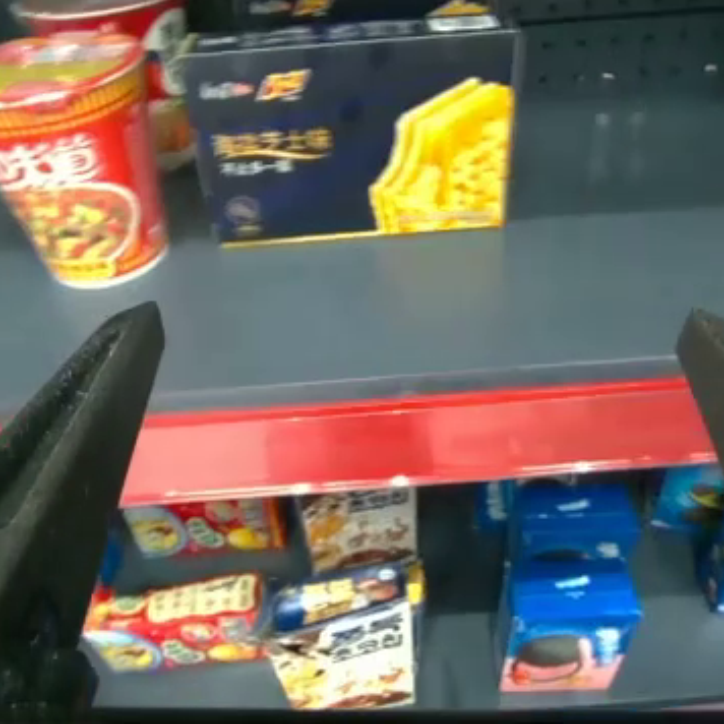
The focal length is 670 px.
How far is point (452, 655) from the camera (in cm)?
58.5
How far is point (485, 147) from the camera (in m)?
0.333
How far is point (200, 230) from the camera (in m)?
0.379
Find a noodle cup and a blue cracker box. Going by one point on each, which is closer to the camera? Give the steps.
Noodle cup: at (64, 145), depth ~ 28.9 cm
Blue cracker box: at (348, 125), depth ~ 32.3 cm
Comparison: 28.9 < 32.3
Closer to the camera: noodle cup
